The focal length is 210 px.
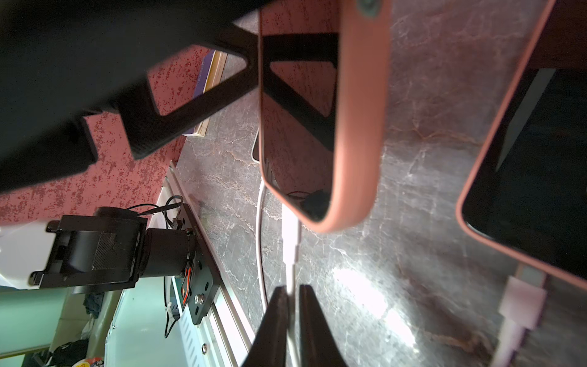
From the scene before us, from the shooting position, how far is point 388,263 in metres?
0.132

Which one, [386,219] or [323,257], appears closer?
[386,219]

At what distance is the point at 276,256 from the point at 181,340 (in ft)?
0.724

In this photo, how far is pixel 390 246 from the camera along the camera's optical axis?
13.4cm

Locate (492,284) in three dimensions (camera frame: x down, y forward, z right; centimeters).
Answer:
(4.4, 10.0, 9.3)

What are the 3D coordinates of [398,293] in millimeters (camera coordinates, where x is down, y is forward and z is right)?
(61, 126, 62)

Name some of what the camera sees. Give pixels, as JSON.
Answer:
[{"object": "thin white cable", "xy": [290, 270]}, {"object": "phone", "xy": [357, 126]}]

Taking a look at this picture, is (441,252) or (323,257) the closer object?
(441,252)

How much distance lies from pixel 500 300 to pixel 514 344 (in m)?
0.015

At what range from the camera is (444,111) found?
127mm

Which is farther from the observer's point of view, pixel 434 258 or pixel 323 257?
pixel 323 257

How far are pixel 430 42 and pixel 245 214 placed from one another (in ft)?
0.741

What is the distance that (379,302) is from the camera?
0.431 ft

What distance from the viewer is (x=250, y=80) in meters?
0.107

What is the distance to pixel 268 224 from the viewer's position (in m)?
0.219

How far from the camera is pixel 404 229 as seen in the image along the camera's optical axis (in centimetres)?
13.0

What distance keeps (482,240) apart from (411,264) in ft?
0.122

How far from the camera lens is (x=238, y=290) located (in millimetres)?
232
